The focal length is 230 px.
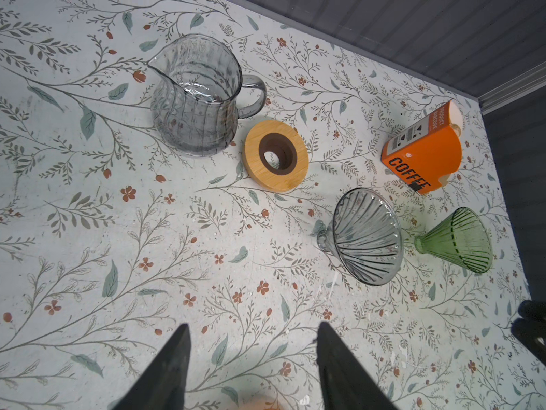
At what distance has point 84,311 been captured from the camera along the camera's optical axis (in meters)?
0.214

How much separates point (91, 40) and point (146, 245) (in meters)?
0.255

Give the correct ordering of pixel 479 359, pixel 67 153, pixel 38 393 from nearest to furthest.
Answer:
pixel 38 393 < pixel 67 153 < pixel 479 359

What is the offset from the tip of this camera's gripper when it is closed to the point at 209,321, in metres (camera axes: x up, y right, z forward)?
(-0.077, -0.066, 0.170)

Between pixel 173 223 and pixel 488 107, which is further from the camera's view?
pixel 488 107

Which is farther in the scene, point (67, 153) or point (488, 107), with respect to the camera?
point (488, 107)

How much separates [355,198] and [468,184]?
42.9 cm

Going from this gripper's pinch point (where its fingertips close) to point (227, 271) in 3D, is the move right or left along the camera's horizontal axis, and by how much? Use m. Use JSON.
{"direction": "left", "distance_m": 0.049}

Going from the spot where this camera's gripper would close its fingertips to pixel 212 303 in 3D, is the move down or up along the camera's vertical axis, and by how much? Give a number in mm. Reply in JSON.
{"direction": "down", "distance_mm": 59}

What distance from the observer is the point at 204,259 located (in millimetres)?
276

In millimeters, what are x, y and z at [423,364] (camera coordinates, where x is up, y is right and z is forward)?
(-238, 238, 390)

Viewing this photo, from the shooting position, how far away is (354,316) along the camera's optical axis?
354 millimetres

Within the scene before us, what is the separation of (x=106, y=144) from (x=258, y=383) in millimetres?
321

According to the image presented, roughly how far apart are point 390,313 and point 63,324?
431 millimetres

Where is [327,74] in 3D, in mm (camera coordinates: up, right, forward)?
(232, 101, 450)

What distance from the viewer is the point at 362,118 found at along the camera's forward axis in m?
0.464

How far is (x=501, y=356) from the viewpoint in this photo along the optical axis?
0.478 metres

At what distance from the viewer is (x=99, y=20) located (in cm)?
28.3

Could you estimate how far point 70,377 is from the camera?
0.199 meters

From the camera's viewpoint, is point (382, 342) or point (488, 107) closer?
point (382, 342)

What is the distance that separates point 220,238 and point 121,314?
0.130 m

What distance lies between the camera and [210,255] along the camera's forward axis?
28.1cm

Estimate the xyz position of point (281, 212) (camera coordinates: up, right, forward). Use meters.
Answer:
(-0.010, 0.010, 0.339)

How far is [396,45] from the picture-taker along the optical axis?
551mm

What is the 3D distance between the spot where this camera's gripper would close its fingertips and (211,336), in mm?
201

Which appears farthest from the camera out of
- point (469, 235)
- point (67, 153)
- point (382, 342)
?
point (469, 235)

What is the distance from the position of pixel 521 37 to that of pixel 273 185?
672mm
